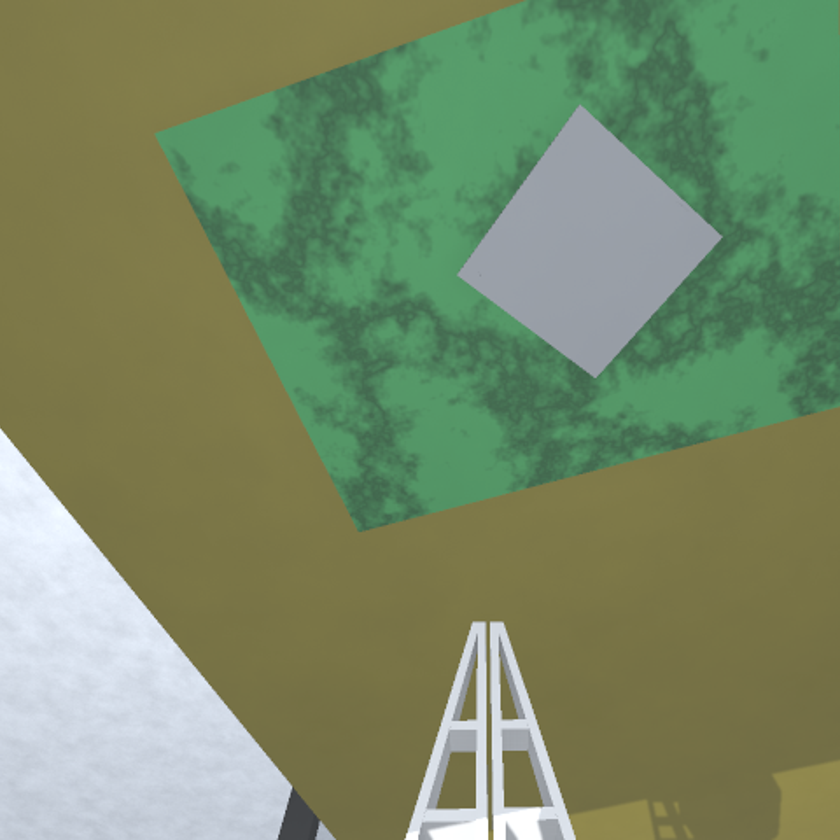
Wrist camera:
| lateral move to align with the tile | 4.9 cm to the right |
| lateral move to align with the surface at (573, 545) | 5.4 cm to the right |
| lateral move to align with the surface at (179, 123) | 13.0 cm to the left |
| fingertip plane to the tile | 17.7 cm |
